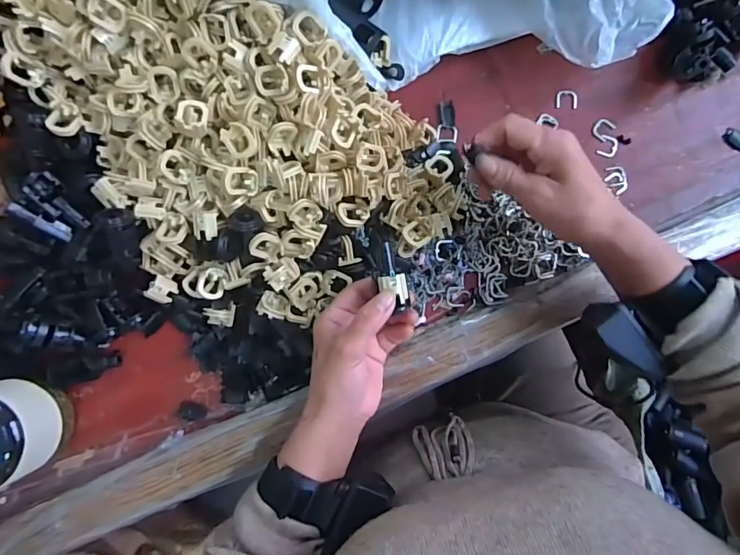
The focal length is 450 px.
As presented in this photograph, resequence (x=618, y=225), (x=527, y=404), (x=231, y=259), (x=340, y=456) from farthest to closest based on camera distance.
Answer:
1. (x=527, y=404)
2. (x=231, y=259)
3. (x=340, y=456)
4. (x=618, y=225)

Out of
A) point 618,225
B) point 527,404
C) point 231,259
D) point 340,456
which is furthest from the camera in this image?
point 527,404

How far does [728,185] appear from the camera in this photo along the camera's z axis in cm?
40.8

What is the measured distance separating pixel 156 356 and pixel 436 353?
249 mm

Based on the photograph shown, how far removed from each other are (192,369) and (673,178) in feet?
1.569

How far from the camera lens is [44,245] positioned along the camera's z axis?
403mm

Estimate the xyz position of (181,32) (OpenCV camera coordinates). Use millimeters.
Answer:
(-144, -188, 355)

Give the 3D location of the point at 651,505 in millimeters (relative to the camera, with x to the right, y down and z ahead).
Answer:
(158, 128, 245)

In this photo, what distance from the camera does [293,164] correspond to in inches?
14.20

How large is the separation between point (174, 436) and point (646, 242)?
41.1cm

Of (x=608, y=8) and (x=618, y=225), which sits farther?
(x=608, y=8)

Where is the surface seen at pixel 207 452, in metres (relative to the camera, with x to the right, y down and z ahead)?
(-0.137, 0.149, 0.392)

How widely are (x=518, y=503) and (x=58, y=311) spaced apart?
0.391 metres

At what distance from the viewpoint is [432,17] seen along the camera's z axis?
40.4 centimetres

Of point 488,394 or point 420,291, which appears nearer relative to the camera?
point 420,291

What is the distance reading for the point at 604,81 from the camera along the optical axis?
1.365 feet

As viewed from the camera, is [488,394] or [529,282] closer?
[529,282]

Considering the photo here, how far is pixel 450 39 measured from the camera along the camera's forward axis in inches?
15.66

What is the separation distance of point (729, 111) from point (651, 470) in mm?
424

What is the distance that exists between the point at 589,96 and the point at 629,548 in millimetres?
373

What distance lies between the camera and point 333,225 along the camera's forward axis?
0.379 meters

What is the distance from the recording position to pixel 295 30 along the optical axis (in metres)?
0.338

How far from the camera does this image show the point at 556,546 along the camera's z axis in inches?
9.01
